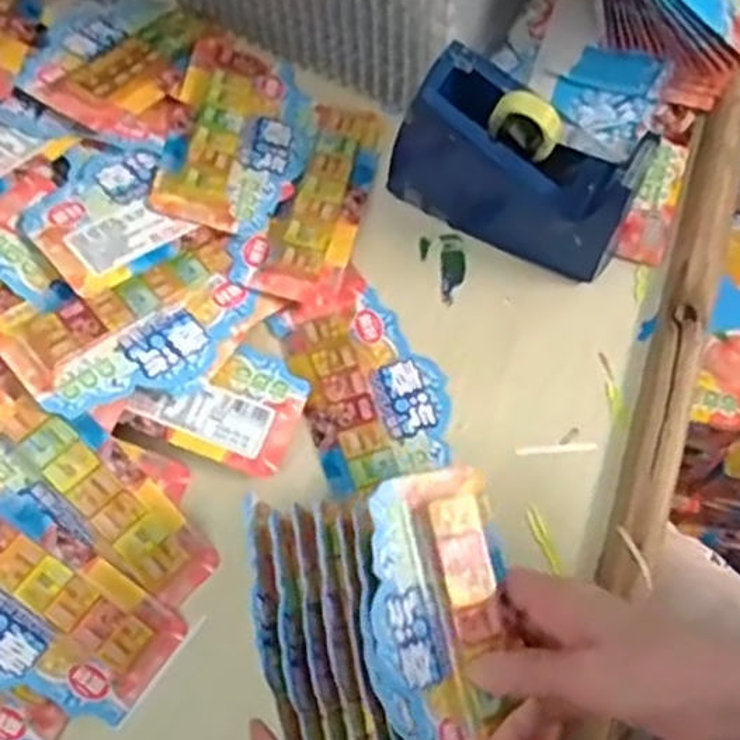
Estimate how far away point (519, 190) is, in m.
0.455
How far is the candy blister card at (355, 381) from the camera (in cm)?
48.9
